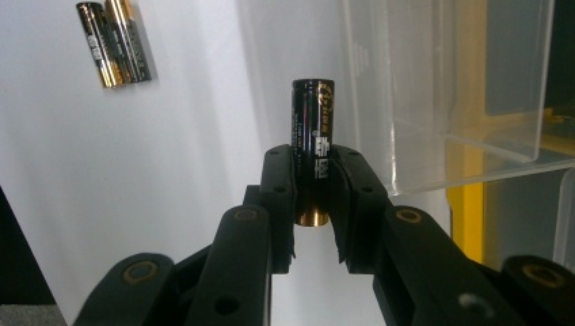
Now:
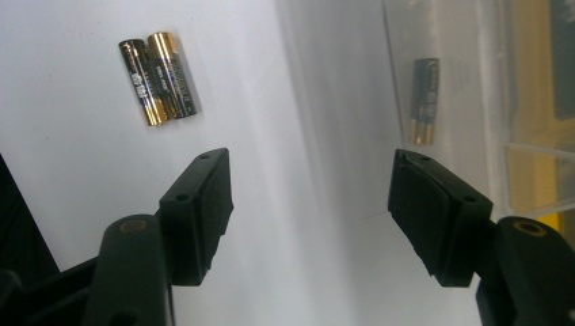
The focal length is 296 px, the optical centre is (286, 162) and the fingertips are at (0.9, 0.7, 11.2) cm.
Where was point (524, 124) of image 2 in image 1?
[458, 115]
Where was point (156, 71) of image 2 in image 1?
[112, 35]
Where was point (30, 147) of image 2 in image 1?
out of view
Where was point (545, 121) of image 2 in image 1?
[477, 115]
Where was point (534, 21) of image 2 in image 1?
[474, 19]
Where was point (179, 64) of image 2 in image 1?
[135, 30]
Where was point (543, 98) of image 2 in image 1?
[477, 94]
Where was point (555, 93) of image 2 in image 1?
[486, 90]
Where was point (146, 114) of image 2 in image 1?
[101, 76]
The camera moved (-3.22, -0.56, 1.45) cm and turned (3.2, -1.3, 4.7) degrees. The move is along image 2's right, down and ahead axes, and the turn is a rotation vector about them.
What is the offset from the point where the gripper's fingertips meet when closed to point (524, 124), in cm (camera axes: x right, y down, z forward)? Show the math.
Match in image 1: (458, 115)
Lens distortion: small
Corrected for the turn = (458, 115) rotated by (-3.2, 1.3, -4.7) degrees = (462, 117)
Parallax in x = 462 − 524 = -62 px
Pixels from centre = 462 − 286 = 176 px
Depth = (focal length × move right − pixels from centre × move ahead) / parallax = (296 × (-3.22) − 176 × 1.45) / (-62) = (-953.12 − 255.2) / (-62) = -1208.32 / (-62) = 19.5 cm
Right of the camera ≈ 15.8 cm
Down from the camera ≈ -2.6 cm
From the fingertips = (right, down, depth) − fingertips = (15.8, -2.6, 19.5) − (0.9, 0.7, 11.2) = (14.9, -3.3, 8.3) cm
If I closed now, would that point be between the fingertips? no
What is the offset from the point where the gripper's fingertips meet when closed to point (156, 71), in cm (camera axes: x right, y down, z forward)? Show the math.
Match in image 1: (112, 35)
Lens distortion: small
Corrected for the turn = (112, 35) rotated by (-3.2, 1.3, -4.7) degrees = (116, 69)
Parallax in x = 116 − 156 = -40 px
Pixels from centre = 116 − 286 = -170 px
Depth = (focal length × move right − pixels from centre × move ahead) / parallax = (296 × (-3.22) − (-170) × 1.45) / (-40) = (-953.12 − (-246.5)) / (-40) = -706.62 / (-40) = 17.7 cm
Right of the camera = (x − centre x) × depth / focal length = (156 − 286) × 17.7 / 296 = -7.8 cm
Down from the camera = (y − centre y) × depth / focal length = (71 − 162) × 17.7 / 296 = -5.4 cm
From the fingertips = (right, down, depth) − fingertips = (-7.8, -5.4, 17.7) − (0.9, 0.7, 11.2) = (-8.7, -6.1, 6.5) cm
If I closed now, would that point be between the fingertips? no
